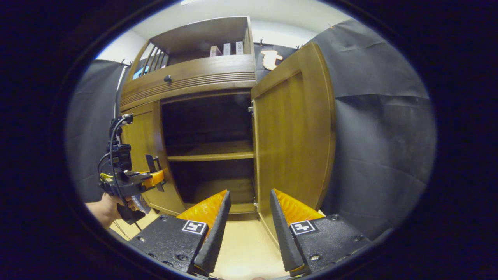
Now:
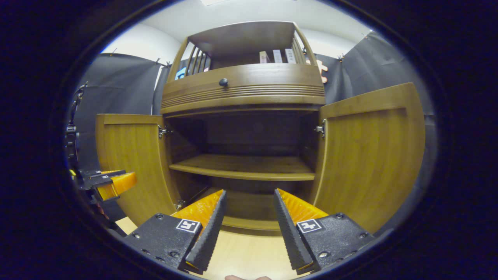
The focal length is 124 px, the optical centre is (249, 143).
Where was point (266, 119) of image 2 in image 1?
[214, 108]
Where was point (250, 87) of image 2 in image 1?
[188, 80]
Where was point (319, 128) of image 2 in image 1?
[250, 108]
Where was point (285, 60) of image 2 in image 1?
[234, 52]
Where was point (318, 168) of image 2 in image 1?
[254, 146]
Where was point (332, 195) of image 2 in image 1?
[266, 169]
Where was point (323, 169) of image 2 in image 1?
[257, 146]
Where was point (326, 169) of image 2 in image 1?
[258, 146]
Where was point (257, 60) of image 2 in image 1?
[208, 54]
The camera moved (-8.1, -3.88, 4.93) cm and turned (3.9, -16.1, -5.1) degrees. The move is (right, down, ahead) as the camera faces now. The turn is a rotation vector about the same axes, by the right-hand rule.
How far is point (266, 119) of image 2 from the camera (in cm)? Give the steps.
Match in image 1: (214, 108)
Lens distortion: too large to triangulate
Estimated depth ≈ 68.1 cm
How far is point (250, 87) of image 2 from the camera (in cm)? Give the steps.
Match in image 1: (188, 80)
Lens distortion: too large to triangulate
Estimated depth ≈ 33.1 cm
